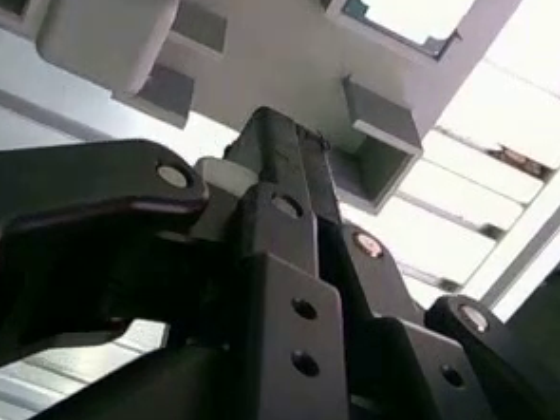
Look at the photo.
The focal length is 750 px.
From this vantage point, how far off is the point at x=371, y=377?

About 4.0 in

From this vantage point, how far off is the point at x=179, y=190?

About 4.4 in

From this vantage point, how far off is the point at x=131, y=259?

About 4.2 in

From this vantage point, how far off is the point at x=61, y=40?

About 7.1 in

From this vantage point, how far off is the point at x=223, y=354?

About 3.6 in

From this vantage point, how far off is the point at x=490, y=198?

About 15.1 in

